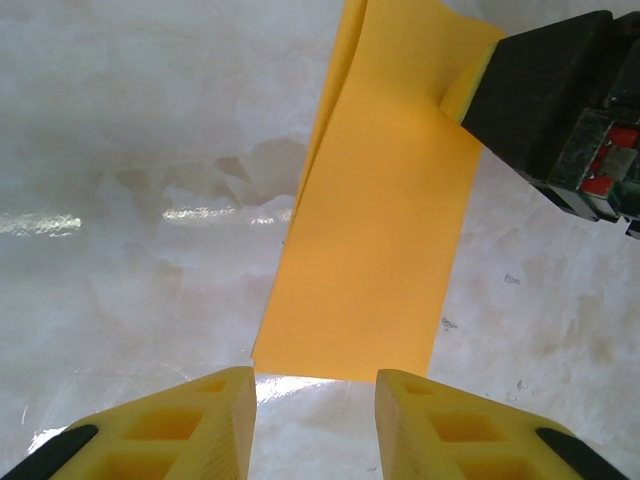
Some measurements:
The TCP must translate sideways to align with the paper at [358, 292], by 20 millimeters to the right.
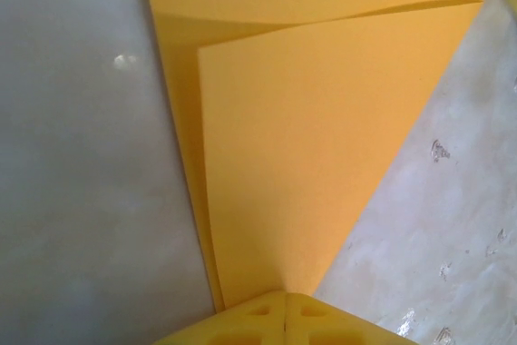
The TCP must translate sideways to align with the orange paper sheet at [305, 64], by 4 millimeters to the right.
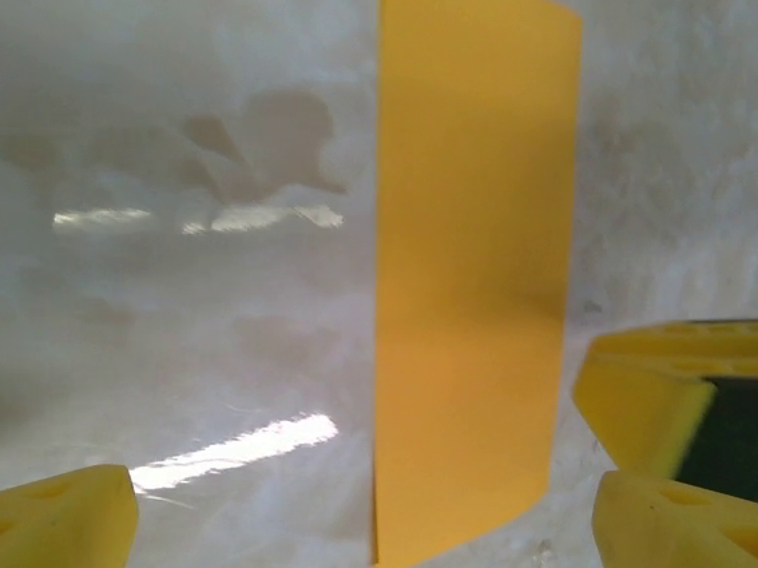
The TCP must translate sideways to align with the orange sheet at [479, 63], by 36 millimeters to the right.
